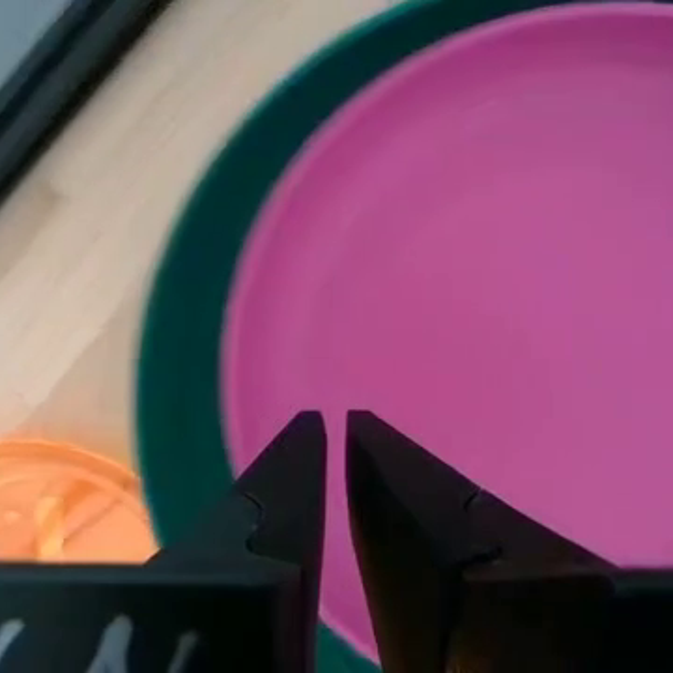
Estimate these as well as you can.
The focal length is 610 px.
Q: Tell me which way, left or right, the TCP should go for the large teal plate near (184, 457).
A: left
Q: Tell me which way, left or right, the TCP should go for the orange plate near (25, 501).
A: left
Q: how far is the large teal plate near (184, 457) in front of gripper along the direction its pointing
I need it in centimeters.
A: 7.2cm
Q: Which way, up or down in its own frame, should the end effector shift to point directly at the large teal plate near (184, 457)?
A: down
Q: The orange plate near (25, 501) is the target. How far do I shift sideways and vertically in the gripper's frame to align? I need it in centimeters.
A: left by 11.2cm; down by 8.7cm
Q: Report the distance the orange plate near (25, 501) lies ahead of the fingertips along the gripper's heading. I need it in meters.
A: 0.108m
